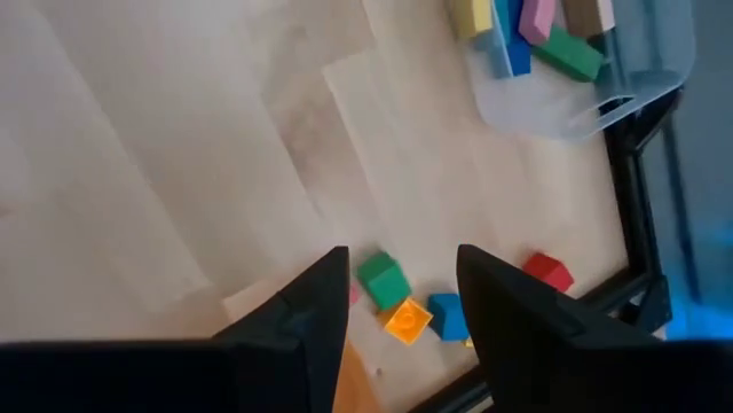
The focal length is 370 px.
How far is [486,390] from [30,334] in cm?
37.7

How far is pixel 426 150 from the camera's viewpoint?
1.025 ft

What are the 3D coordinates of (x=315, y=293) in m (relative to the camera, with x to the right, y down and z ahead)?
(-0.011, 0.017, 0.075)

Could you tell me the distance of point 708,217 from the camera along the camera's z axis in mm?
453

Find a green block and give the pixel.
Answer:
(380, 279)

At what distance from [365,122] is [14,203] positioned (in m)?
0.234

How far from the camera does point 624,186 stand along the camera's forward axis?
37.5 cm

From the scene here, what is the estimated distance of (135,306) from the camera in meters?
0.259

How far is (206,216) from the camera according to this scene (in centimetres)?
26.4

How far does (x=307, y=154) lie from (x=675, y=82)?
1.055 ft

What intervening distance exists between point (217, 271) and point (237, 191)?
0.062 meters

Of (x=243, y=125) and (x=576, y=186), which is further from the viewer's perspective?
(x=576, y=186)

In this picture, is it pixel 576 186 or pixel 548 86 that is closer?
pixel 548 86

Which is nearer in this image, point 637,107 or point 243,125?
point 243,125

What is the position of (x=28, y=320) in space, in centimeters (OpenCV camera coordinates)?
(-22.1, 7.3, 23.9)

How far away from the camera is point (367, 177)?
0.982 ft

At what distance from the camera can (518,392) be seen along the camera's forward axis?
7.2cm

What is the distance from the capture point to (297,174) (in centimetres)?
28.0
